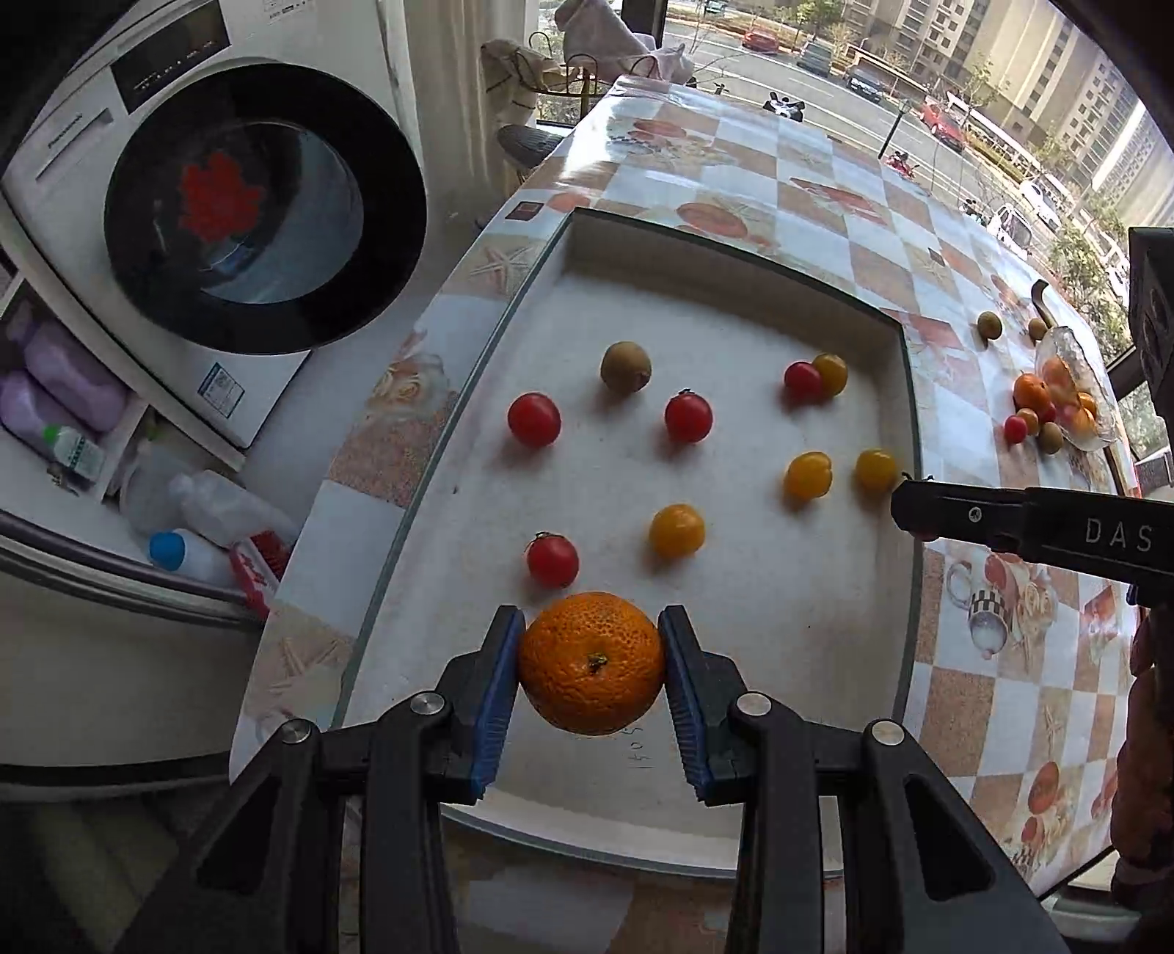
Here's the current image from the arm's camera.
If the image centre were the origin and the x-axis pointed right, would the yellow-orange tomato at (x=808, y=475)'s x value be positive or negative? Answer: Positive.
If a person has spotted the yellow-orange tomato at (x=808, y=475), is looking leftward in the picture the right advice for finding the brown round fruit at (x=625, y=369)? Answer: Yes.
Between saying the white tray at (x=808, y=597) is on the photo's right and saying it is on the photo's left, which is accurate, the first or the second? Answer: The first.
